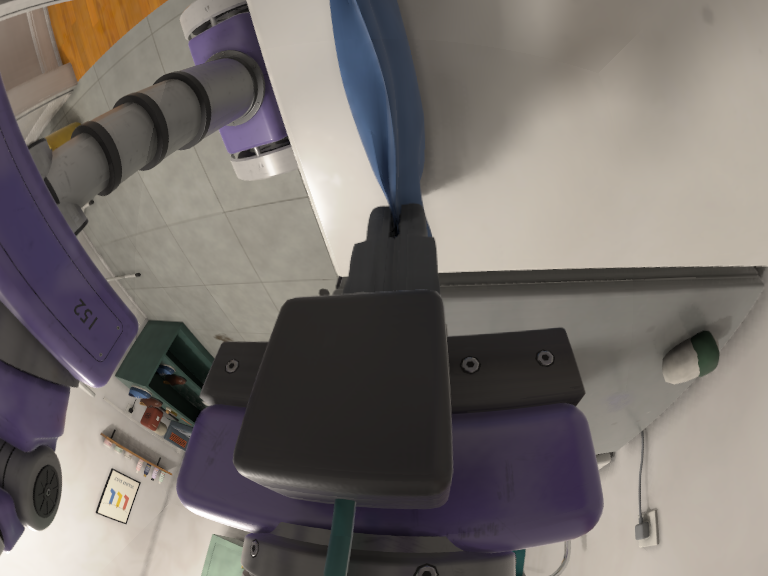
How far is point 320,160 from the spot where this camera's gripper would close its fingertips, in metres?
0.103

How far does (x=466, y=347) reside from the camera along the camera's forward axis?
71mm

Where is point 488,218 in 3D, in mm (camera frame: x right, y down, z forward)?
(80, -53, 229)

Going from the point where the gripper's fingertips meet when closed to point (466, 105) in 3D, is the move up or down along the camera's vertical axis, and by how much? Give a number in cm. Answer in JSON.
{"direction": "up", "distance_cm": 8.6}

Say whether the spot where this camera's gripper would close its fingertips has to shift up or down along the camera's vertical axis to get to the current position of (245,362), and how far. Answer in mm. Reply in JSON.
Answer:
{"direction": "down", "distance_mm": 49}

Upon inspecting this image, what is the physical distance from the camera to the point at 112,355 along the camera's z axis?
0.240 m

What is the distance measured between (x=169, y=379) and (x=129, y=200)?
4.830 feet

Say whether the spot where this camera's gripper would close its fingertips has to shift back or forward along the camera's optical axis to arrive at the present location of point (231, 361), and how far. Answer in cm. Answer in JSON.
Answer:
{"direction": "back", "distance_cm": 7.7}

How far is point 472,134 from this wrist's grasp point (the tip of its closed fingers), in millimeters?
92

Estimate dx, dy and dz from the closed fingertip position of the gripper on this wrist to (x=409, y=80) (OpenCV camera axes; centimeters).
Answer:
(0.4, -6.6, -3.1)

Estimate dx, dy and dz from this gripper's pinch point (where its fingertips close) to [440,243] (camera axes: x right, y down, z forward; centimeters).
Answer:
(3.8, -0.7, 9.8)

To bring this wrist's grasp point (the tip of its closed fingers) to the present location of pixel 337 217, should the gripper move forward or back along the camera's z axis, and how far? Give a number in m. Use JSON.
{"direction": "forward", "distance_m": 0.095}

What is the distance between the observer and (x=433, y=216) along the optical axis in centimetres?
23.6

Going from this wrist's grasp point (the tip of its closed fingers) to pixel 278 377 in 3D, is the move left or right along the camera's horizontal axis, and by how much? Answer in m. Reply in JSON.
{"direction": "left", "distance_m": 0.025}

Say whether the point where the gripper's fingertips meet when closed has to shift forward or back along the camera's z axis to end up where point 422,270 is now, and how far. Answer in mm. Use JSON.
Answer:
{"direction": "back", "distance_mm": 47}

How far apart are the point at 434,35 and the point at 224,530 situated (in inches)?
118.27

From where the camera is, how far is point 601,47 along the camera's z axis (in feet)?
0.402

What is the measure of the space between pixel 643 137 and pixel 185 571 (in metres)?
3.352

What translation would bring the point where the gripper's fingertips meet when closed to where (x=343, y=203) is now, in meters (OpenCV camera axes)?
(-0.040, -0.036, 0.085)

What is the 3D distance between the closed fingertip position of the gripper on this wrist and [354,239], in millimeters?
114
